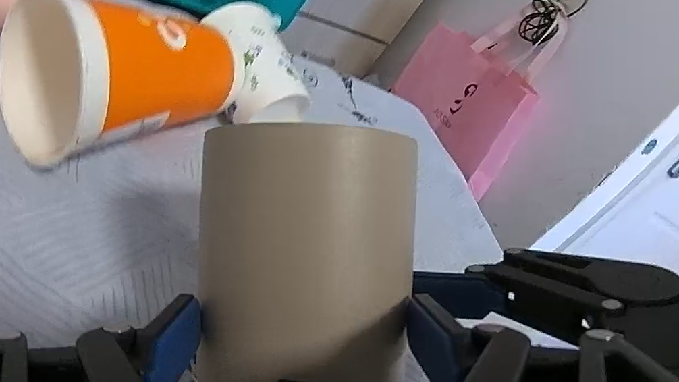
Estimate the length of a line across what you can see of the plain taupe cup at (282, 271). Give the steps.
True span ≈ 6.6 cm
Opposite edges: (198, 267), (412, 278)
Apparent span = √((412 − 198)² + (278 − 267)²) = 214 px
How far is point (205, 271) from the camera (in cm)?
15.3
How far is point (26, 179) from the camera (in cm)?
22.7
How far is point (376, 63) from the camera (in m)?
1.338
